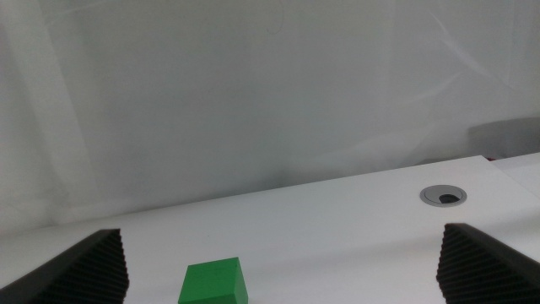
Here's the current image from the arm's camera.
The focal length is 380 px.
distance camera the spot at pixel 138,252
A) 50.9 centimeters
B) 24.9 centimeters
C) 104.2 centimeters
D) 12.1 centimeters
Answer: A
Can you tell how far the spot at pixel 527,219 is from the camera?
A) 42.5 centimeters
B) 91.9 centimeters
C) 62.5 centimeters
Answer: A
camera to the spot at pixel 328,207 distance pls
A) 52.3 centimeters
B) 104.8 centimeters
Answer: A
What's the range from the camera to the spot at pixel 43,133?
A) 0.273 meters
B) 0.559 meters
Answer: B
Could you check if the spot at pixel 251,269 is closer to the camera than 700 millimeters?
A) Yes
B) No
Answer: A
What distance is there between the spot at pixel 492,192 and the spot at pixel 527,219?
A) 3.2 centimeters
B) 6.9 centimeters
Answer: B
